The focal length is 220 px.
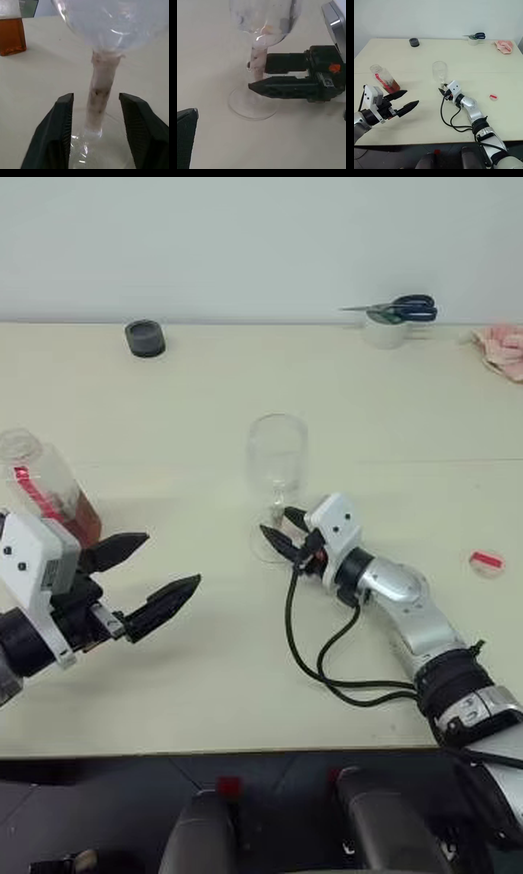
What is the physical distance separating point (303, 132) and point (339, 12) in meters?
0.133

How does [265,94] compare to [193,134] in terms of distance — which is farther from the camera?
[265,94]

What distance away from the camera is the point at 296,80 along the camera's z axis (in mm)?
233

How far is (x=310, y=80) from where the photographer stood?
23.5 cm

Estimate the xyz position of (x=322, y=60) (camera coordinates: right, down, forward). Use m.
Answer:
(0.065, -0.026, 0.240)

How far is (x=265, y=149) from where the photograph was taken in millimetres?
231

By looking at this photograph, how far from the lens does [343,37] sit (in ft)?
0.654

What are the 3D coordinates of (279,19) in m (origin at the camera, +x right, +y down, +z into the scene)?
(0.015, -0.056, 0.193)

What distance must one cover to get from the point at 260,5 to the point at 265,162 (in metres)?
0.148

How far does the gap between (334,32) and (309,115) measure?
0.378 feet

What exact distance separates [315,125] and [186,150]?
203mm

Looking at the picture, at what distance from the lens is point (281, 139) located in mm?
243

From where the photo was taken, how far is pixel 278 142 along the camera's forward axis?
24.0cm

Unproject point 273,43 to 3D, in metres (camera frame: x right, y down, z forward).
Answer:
(0.011, -0.038, 0.207)

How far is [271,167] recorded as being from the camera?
8.45 inches

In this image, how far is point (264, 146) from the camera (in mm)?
233

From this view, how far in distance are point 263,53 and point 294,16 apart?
0.053 meters

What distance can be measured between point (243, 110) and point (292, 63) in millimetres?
83

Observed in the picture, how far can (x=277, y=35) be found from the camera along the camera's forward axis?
0.200 m

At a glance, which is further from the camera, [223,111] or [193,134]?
[223,111]
